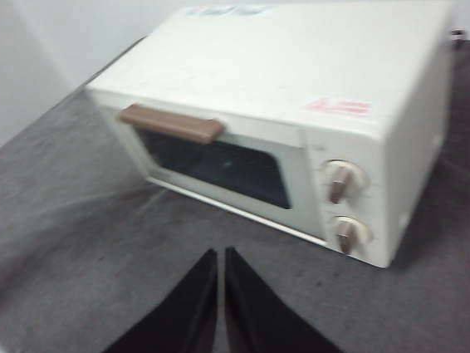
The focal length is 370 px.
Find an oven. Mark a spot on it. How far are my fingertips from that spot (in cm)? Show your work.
Where the fingertips would meet: at (222, 260), depth ≈ 12.3 cm
Oven: at (296, 114), depth ≈ 30.6 cm
Forward = object depth - fingertip depth = 30.6 - 12.3 = 18.3 cm
Right of the fingertips ≈ 6.2 cm
Down from the fingertips ≈ -7.6 cm
Total distance = √(forward² + right² + down²) = √(18.3² + 6.2² + (-7.6)²) = 20.8 cm
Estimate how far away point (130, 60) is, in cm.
48.6
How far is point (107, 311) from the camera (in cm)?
47.2
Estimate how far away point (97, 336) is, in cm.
45.2
